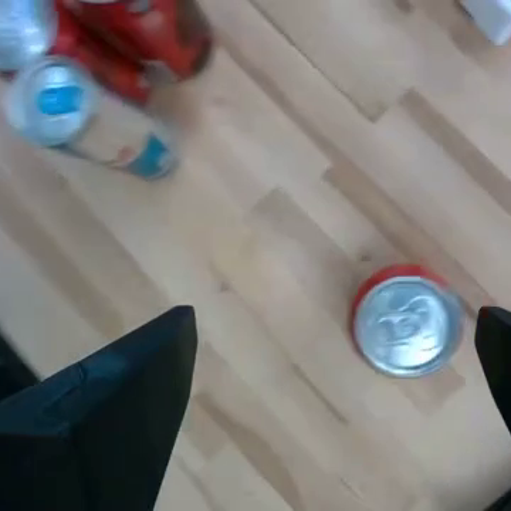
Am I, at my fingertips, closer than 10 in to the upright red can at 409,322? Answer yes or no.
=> Yes.
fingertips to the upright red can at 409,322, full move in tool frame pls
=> Right by 1.8 in, then down by 2.6 in, then forward by 4.8 in.
